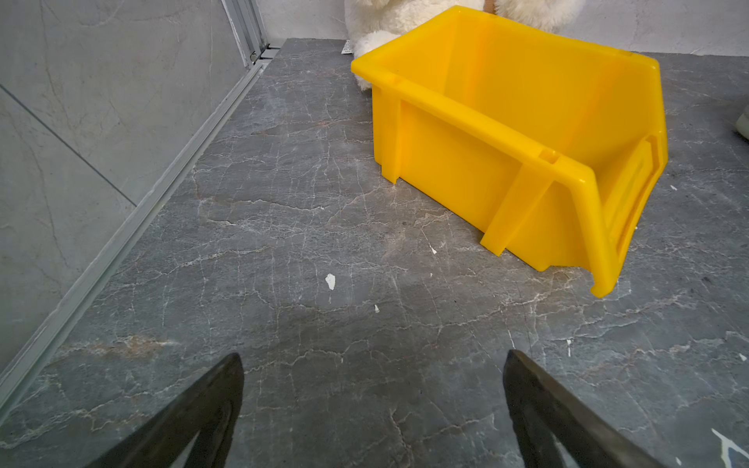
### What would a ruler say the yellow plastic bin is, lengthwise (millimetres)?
194

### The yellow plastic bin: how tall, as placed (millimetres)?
80

